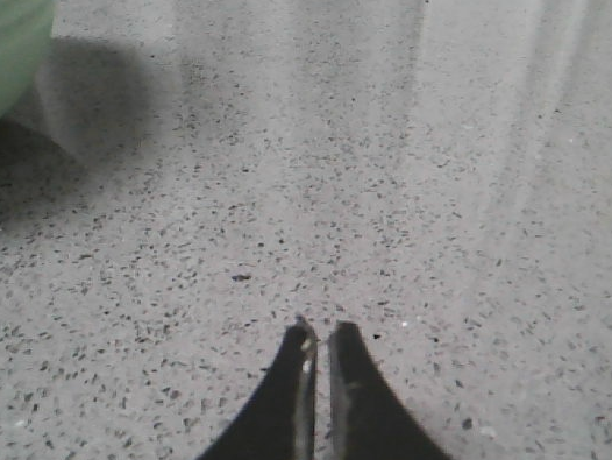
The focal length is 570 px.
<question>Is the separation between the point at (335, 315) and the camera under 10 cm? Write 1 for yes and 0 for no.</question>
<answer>0</answer>
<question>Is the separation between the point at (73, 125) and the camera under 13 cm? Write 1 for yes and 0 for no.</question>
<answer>0</answer>
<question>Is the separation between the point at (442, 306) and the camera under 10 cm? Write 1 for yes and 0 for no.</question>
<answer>0</answer>
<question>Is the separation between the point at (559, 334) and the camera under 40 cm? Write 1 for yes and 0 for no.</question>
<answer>1</answer>
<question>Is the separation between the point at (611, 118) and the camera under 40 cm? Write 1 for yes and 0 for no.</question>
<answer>1</answer>
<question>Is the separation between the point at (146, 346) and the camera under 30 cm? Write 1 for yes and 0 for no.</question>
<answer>1</answer>
